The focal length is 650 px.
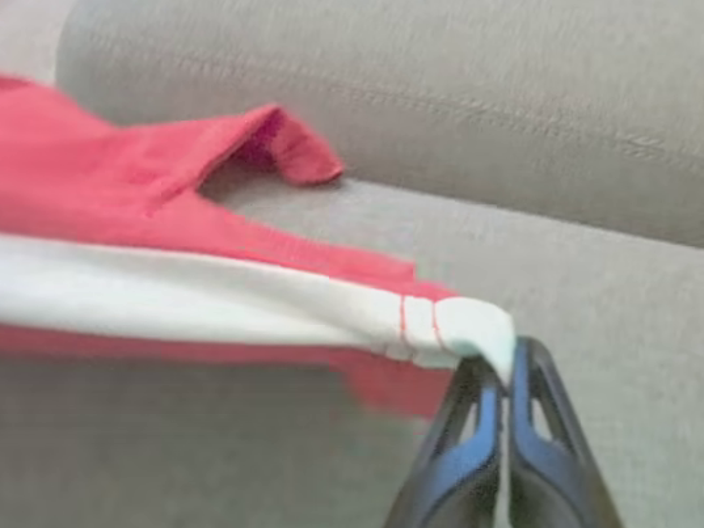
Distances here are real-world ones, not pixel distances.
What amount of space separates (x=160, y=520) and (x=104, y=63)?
347mm

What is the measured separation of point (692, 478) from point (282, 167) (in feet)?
0.721

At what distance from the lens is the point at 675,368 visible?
21.3 cm

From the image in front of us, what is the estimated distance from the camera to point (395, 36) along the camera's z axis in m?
0.405

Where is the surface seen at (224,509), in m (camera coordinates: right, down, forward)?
(-0.034, 0.068, 0.185)

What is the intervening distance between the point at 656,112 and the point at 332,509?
1.004ft

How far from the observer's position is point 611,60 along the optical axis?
0.380 m

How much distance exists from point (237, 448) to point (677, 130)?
1.016 feet

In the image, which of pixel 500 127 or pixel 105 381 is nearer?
pixel 105 381

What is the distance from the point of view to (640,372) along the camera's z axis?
0.698 ft

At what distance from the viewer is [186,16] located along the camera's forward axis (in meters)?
0.436

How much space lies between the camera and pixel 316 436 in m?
0.199

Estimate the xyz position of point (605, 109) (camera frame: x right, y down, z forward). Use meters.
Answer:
(0.149, -0.093, 0.371)

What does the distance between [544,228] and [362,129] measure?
0.169 metres

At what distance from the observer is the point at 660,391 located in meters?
0.206

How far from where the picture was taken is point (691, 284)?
0.247 meters

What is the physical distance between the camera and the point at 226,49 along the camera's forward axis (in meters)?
0.425

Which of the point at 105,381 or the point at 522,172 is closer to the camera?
the point at 105,381

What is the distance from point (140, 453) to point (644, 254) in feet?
0.662

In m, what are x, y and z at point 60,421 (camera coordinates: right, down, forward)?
(-0.083, 0.047, 0.208)
